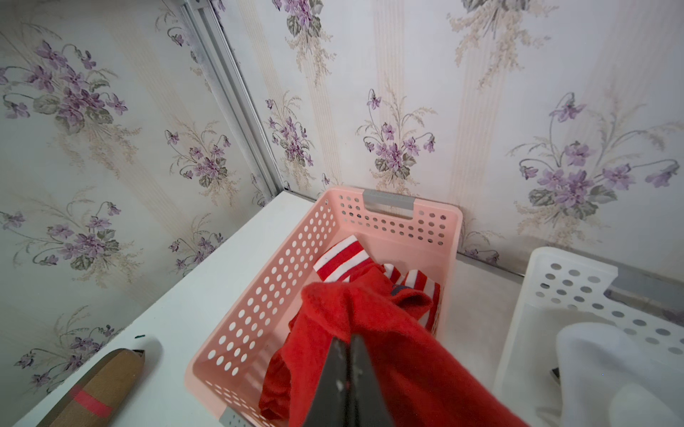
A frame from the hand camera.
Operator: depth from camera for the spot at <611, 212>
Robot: It's roughly 251 millimetres from the lens.
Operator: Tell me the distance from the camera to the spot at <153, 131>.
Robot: It's roughly 404 millimetres from the lens.
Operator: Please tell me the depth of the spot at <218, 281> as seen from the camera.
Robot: 412 millimetres, roughly.
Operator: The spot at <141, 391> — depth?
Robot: Close to 307 millimetres.
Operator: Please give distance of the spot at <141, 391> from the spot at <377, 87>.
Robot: I get 482 millimetres.
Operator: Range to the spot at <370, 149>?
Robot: 387 millimetres from the camera.
